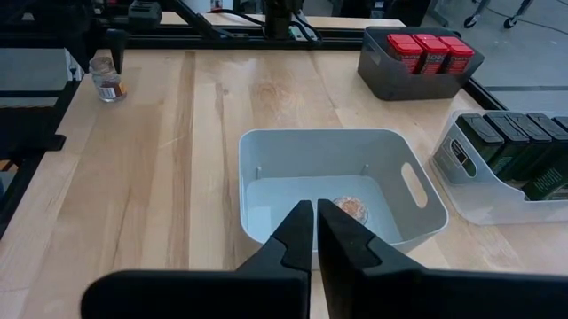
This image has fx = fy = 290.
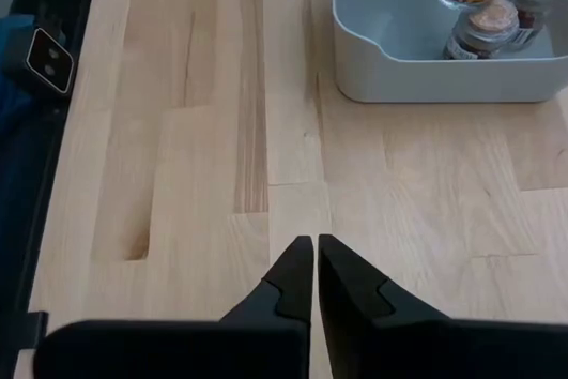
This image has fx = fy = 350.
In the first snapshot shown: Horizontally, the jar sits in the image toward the left.
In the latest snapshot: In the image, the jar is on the right.
